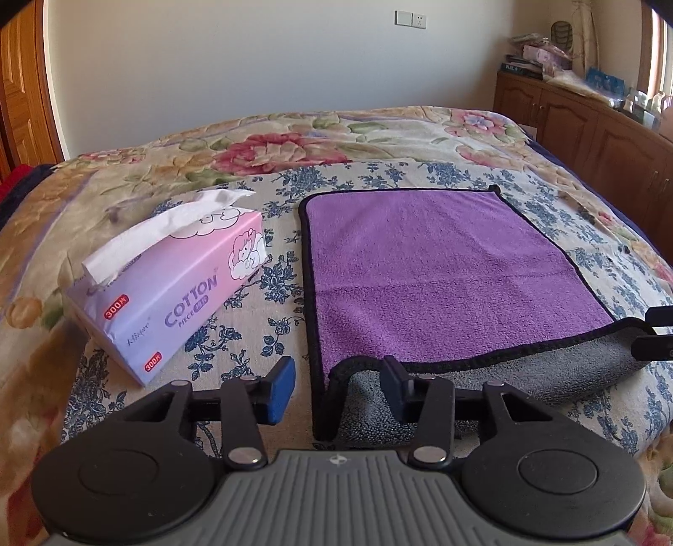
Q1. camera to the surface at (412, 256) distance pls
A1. 28.0 cm.

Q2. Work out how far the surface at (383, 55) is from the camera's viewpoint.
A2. 122.9 cm.

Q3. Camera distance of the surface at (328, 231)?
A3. 31.2 cm.

